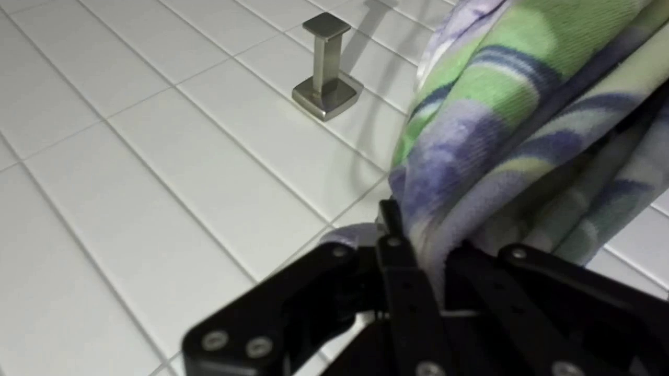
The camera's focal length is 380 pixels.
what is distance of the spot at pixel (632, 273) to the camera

Depth: 12.4 inches.

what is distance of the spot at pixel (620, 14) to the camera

Depth: 4.4 inches.

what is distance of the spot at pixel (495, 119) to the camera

Depth: 4.8 inches.

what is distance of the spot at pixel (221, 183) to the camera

Depth: 13.1 inches.

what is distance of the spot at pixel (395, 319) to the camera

Depth: 3.3 inches.

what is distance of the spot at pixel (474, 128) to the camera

Depth: 4.8 inches.

